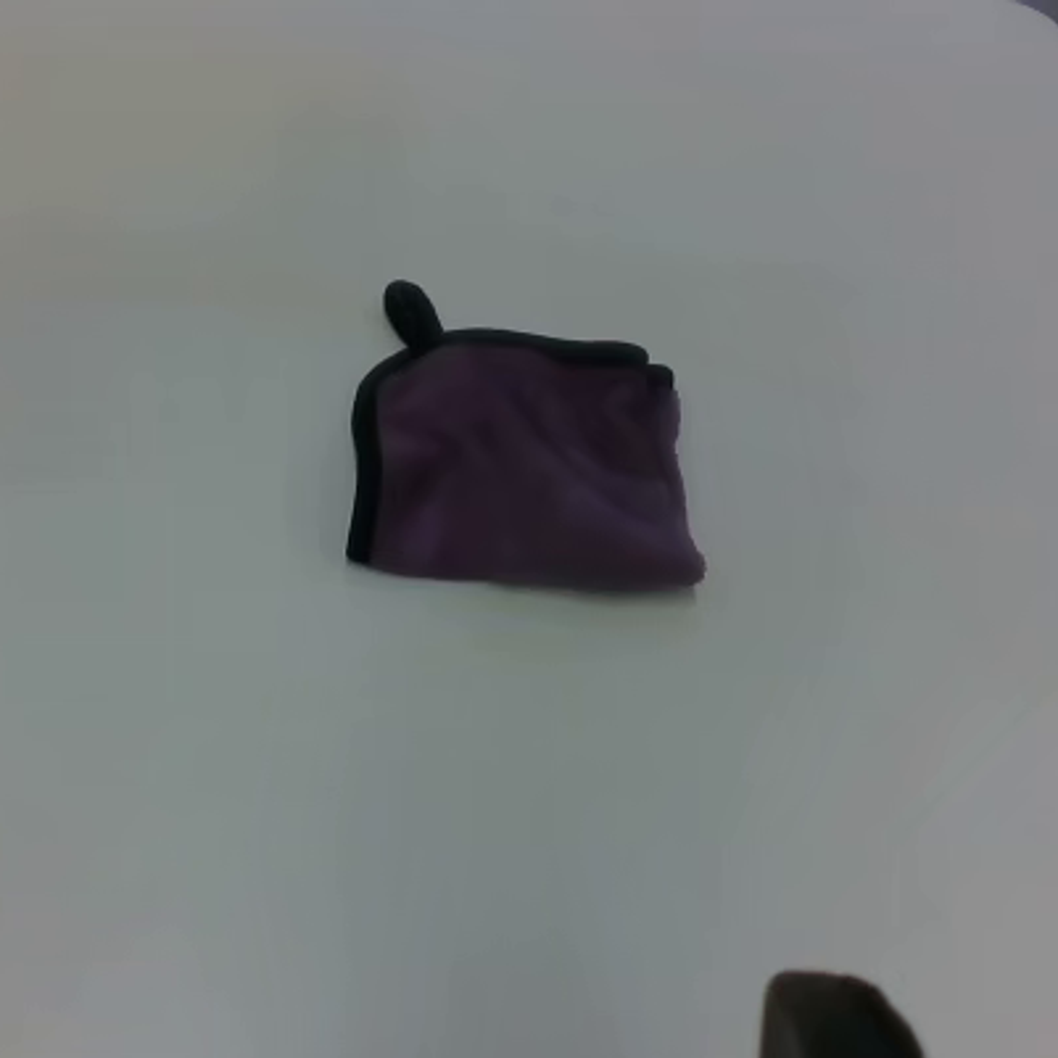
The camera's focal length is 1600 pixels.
Query: What's the actual width across the rag, in millimeters? No need to be exact.
Result: 122 mm.
Query: Quick one: depth of the rag, in millimeters? No need to be exact.
Result: 577 mm.
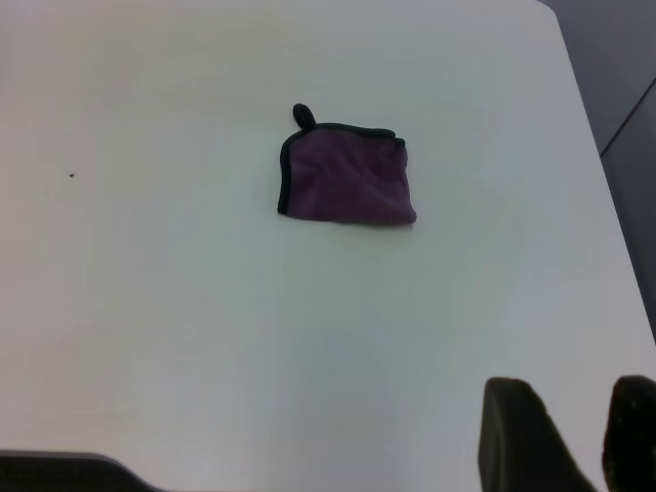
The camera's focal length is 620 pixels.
Query: What's the actual width across the purple rag, in millimeters? No need to be exact.
Result: 121 mm.
Query: Quick one: depth of the purple rag, in millimeters? No need to be exact.
Result: 580 mm.
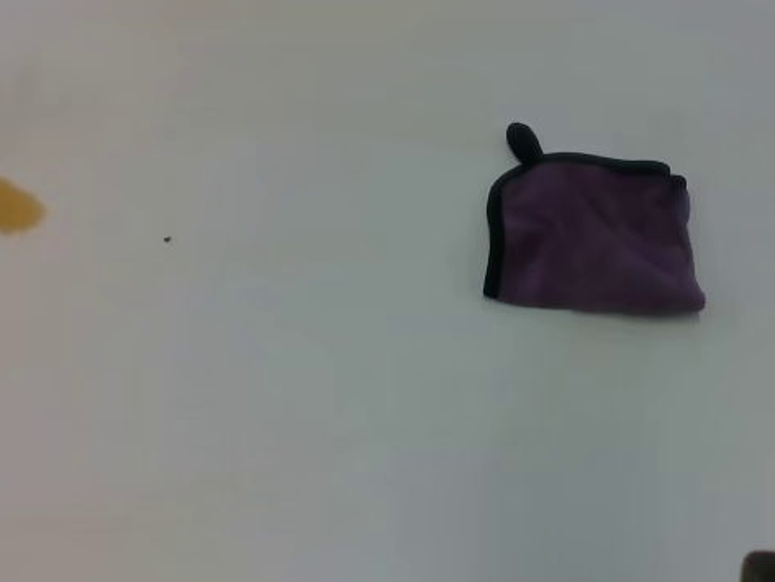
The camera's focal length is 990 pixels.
Query: Quick one: depth of the stain, in millimeters? No need to be exact.
Result: 591 mm.
